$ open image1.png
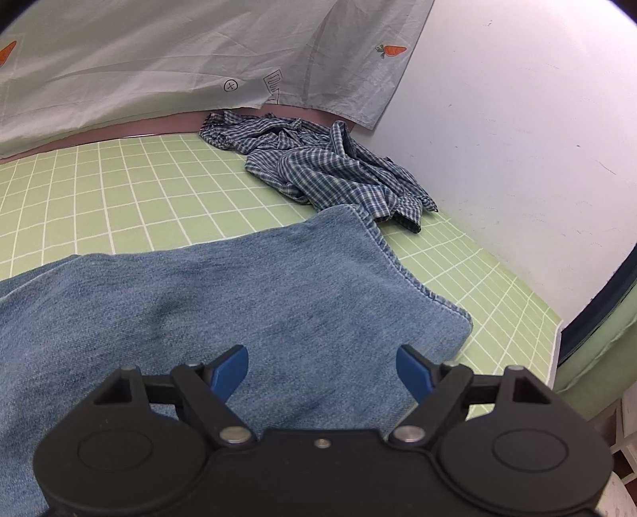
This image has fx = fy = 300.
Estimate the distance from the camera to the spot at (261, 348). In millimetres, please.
Its depth is about 202 mm.

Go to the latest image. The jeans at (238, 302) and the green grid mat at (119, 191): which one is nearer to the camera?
It looks like the jeans is nearer.

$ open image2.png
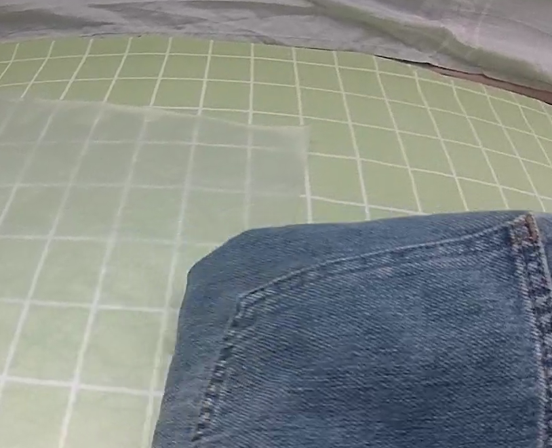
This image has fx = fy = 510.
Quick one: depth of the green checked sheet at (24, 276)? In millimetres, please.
262 mm, roughly.

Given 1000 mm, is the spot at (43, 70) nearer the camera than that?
yes

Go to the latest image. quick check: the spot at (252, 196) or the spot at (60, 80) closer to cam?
The nearer one is the spot at (252, 196).

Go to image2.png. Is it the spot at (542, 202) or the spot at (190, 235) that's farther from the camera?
Looks like the spot at (542, 202).

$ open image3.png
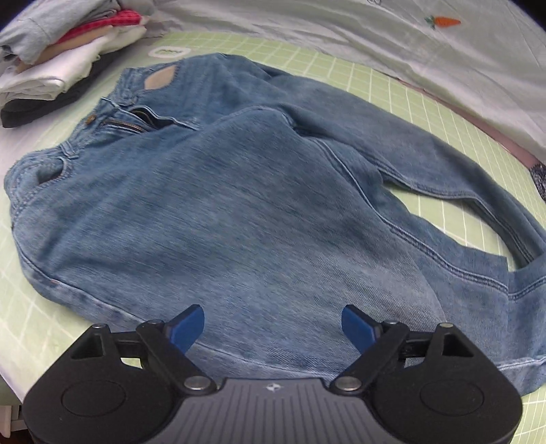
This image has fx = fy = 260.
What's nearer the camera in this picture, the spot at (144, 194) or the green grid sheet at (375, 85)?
Going with the spot at (144, 194).

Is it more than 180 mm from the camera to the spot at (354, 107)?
yes

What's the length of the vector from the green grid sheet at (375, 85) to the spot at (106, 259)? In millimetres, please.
approx 480 mm

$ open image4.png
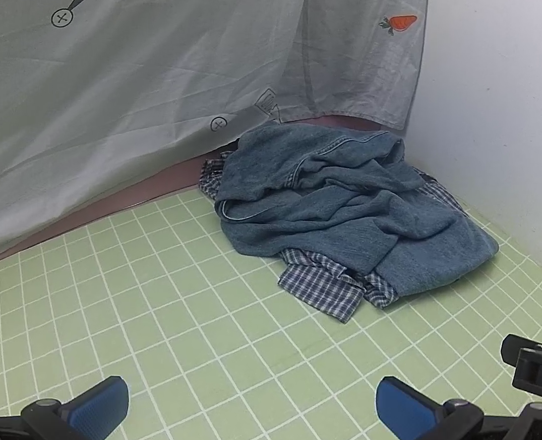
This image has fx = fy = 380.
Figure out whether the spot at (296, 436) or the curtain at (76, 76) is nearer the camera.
Looks like the spot at (296, 436).

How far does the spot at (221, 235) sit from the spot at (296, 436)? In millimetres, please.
Around 292 mm.

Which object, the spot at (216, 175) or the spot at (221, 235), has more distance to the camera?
The spot at (216, 175), I'd say.

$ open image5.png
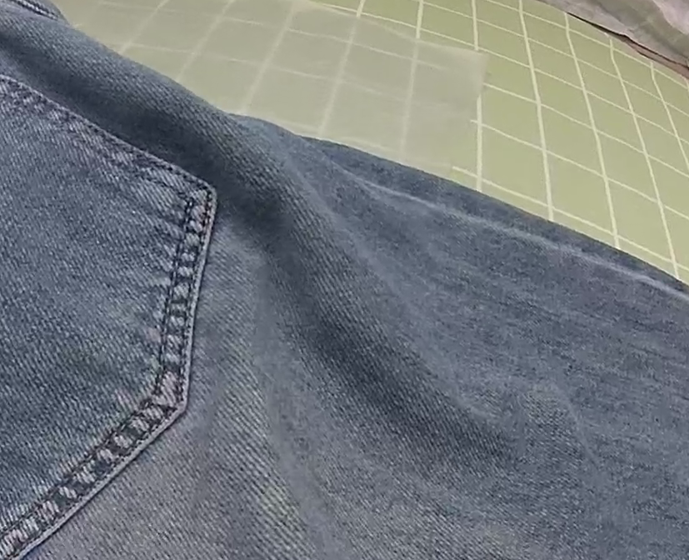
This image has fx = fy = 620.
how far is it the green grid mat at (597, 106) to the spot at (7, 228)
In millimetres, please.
roughly 362 mm

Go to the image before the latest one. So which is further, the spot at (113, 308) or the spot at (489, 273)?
The spot at (489, 273) lies farther out.

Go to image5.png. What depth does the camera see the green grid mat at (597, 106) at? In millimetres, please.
Depth: 385 mm.

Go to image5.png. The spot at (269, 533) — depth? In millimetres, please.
I'd say 130 mm.

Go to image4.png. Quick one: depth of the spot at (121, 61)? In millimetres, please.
Roughly 464 mm from the viewpoint.

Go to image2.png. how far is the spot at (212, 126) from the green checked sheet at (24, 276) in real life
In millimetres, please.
roughly 175 mm

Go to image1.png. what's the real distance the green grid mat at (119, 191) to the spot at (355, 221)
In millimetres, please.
~284 mm

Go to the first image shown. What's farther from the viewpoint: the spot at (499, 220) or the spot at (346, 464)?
The spot at (499, 220) is further away.

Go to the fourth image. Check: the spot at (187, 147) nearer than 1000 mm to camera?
yes

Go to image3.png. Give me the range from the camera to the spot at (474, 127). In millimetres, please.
That's 384 mm.

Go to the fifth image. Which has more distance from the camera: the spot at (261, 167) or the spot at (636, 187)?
Looks like the spot at (636, 187).

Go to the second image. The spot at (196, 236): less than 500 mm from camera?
yes

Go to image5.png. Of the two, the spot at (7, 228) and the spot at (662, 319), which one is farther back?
I'd go with the spot at (662, 319).

